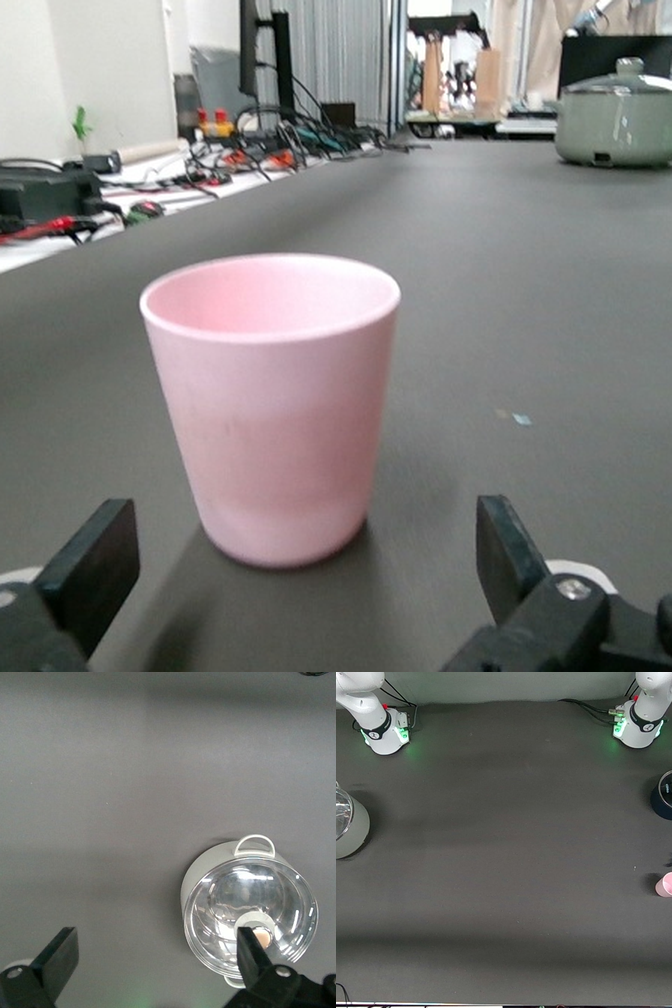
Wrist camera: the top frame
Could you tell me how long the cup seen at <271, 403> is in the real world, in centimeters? 10.1 cm
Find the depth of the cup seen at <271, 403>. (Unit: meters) 0.147 m
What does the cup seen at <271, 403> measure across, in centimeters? 6.5 cm
